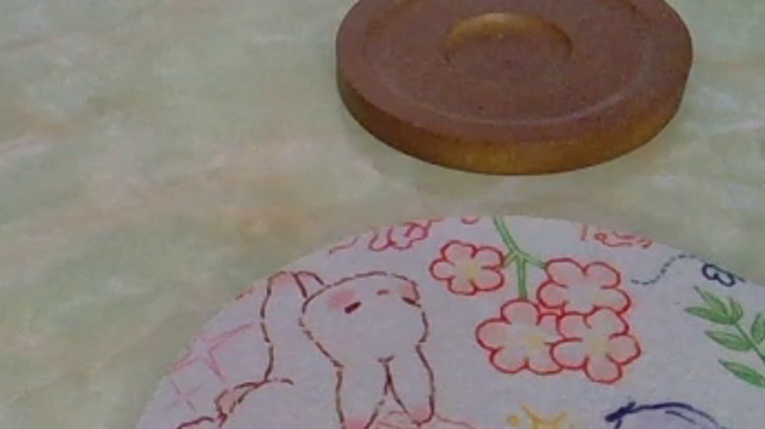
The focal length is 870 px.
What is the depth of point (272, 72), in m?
0.294
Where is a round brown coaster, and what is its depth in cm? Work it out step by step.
Position in the image: (492, 65)
Edges: (339, 64), (690, 64)
Size in the image = 690 - 339 = 351 px
True size ≈ 10.5 cm
Distance from the camera = focal length · true size / size in the image = 870 · 10.5 / 351 = 26.0 cm
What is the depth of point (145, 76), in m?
0.300
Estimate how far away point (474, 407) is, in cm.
19.6
